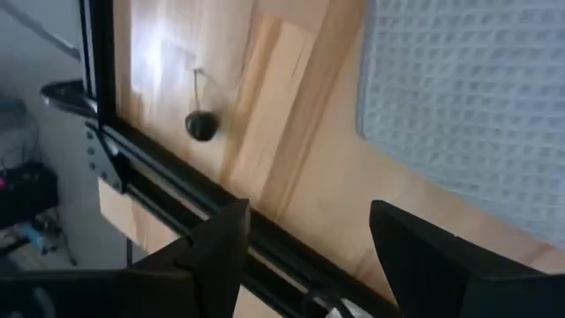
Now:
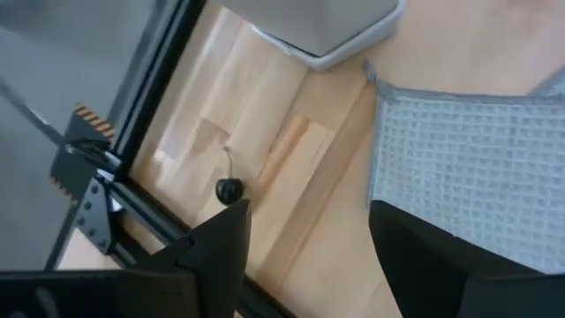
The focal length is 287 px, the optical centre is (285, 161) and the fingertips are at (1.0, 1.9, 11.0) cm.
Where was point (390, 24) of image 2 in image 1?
out of view
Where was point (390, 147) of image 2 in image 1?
[389, 48]
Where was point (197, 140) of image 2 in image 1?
[165, 66]
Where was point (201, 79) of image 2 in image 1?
out of view
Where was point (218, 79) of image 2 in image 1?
out of view
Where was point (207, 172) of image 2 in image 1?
[185, 100]
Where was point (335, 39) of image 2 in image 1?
out of view
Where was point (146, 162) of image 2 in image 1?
[127, 95]
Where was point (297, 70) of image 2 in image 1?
out of view
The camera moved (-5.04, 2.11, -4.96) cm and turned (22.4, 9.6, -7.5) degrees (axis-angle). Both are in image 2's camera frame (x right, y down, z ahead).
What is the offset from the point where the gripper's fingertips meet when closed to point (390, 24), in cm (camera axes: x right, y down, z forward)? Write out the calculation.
In image 1: out of view, so can't triangulate
Estimated depth ≈ 20.6 cm
Right of the camera ≈ 7.7 cm
Down from the camera ≈ -10.0 cm
From the fingertips = (right, down, depth) - fingertips = (7.7, -10.0, 20.6) - (1.0, 1.9, 11.0) = (6.7, -11.9, 9.6) cm
Between the fingers? no
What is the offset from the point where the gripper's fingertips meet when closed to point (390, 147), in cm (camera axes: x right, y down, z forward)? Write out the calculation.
In image 1: (389, 48)
Lens distortion: small
Corrected for the turn = (389, 48) rotated by (-22.4, -9.6, 7.5) degrees = (338, 178)
Disparity in x = 338 - 390 = -52 px
Pixels from centre = 338 - 285 = 53 px
Depth = (focal length · move right - pixels from centre · move ahead) / disparity = (287 · (-5.04) - 53 · (-4.96)) / (-52) = (-1446.48 - (-262.88)) / (-52) = -1183.6 / (-52) = 22.8 cm
Right of the camera = (x - centre x) · depth / focal length = (390 - 285) · 22.8 / 287 = 8.3 cm
Down from the camera = (y - centre y) · depth / focal length = (147 - 161) · 22.8 / 287 = -1.1 cm
From the fingertips = (right, down, depth) - fingertips = (8.3, -1.1, 22.8) - (1.0, 1.9, 11.0) = (7.3, -3.0, 11.8) cm
Between the fingers? no
